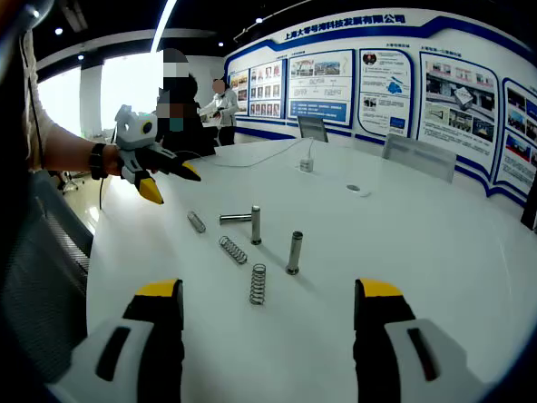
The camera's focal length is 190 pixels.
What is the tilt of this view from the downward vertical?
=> around 63 degrees
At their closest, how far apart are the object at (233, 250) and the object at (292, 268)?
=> around 5.1cm
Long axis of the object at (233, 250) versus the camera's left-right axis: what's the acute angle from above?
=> around 49 degrees
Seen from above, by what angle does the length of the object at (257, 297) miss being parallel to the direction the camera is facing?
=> around 2 degrees
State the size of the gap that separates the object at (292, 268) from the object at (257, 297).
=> around 2.6cm
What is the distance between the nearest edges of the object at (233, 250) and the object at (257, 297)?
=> around 1.4cm
